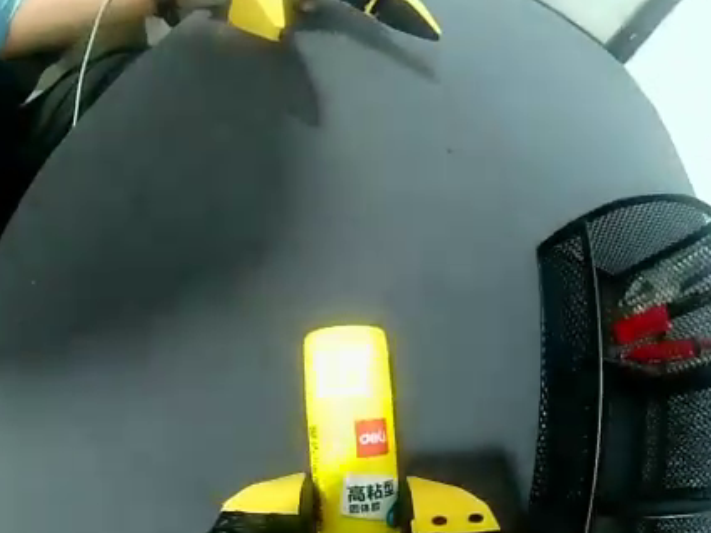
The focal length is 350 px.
How much distance separates the camera from the glue stick at [360, 468]? A rough figure will do. 9 centimeters
Depth estimate for the spot at [360, 152], please. A rough figure will do. 18 centimeters
Based on this photo, what's the distance between the spot at [445, 396] and the glue stick at [360, 468]? A rough figure will do. 6 centimeters
How far away does the spot at [365, 42] sit from the point where this was shot? A rough figure will do. 24 centimeters
Depth estimate for the spot at [445, 396], please. A rough figure will do. 14 centimeters
What's the depth of the spot at [365, 268] in this frame? A rough figure will do. 15 centimeters
Find the distance between the spot at [365, 42] and the spot at [360, 152]. A rough figure will do. 13 centimeters
If I'm looking through this camera, how far away is the spot at [122, 187]? A rough figure will do. 14 centimeters
